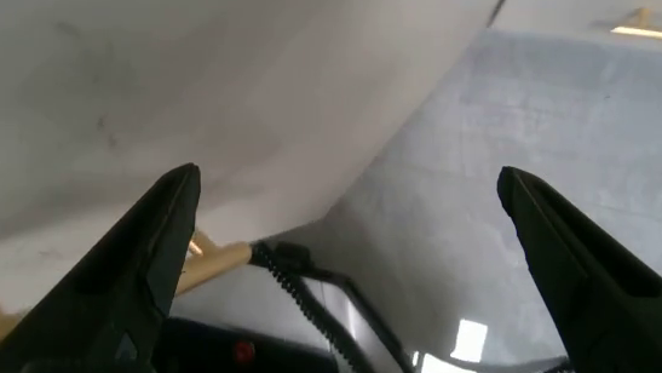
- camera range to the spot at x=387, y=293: 73.0 centimetres.
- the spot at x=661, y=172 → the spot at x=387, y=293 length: 49.7 centimetres.
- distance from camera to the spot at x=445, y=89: 71.6 centimetres.
